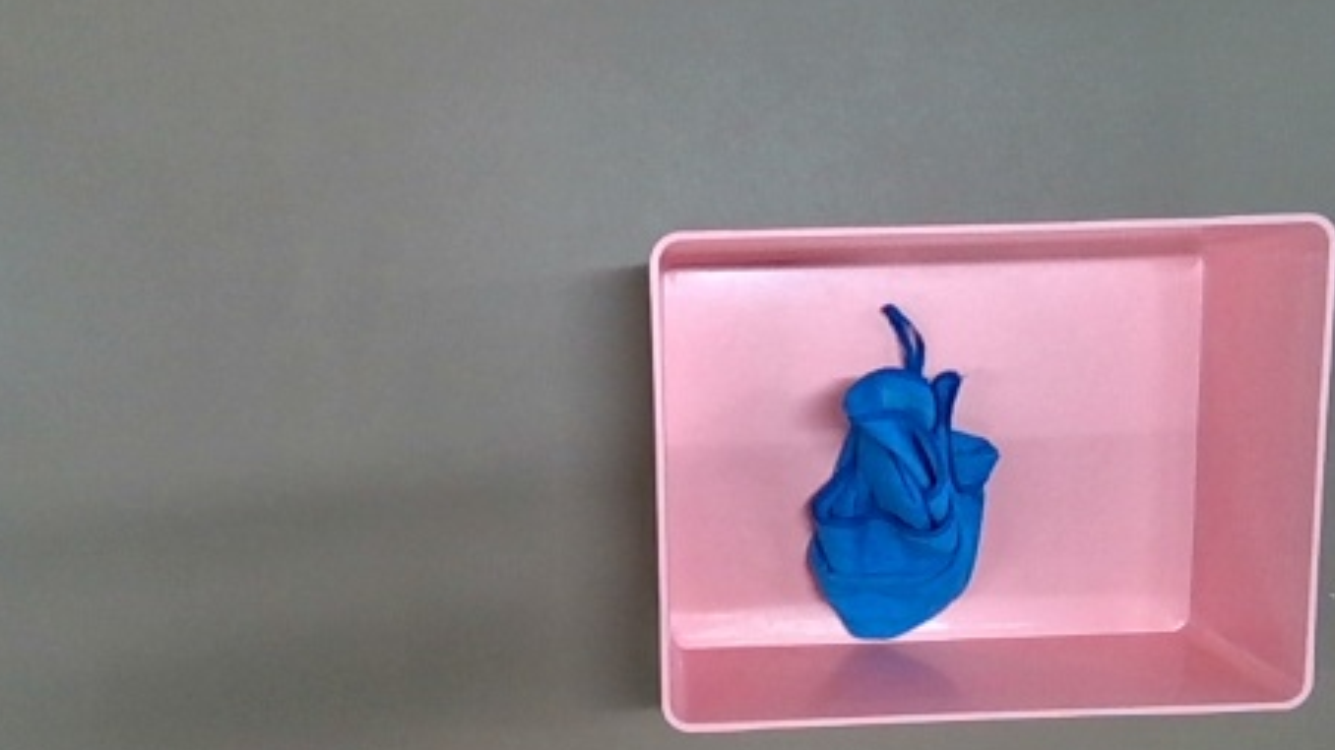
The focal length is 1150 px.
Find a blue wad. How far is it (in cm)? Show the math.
Location: (893, 506)
Edges: (862, 635), (942, 372)
Size in pixels = √((942 − 862)² + (635 − 372)²) = 275 px
Physical size ≈ 14.9 cm
Depth = focal length × physical size ÷ size in pixels = 1150 × 14.9 ÷ 275 = 62.3 cm
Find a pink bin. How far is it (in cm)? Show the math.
Location: (979, 692)
Edges: (656, 483), (1324, 464)
Size in pixels = √((1324 − 656)² + (483 − 464)²) = 668 px
Physical size ≈ 32.5 cm
Depth = focal length × physical size ÷ size in pixels = 1150 × 32.5 ÷ 668 = 56.0 cm
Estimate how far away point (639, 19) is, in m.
0.592
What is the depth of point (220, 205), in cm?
60.7
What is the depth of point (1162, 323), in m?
0.616
